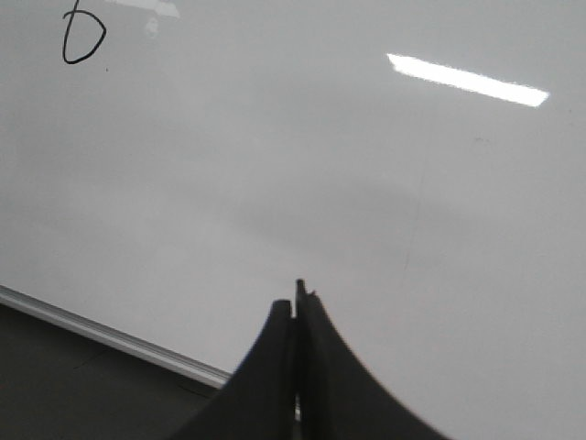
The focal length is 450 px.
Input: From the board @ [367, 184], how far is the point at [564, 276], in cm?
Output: Around 14.5 centimetres
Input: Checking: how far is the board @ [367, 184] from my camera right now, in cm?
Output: Around 32.4 centimetres
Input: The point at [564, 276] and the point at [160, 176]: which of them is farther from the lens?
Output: The point at [160, 176]
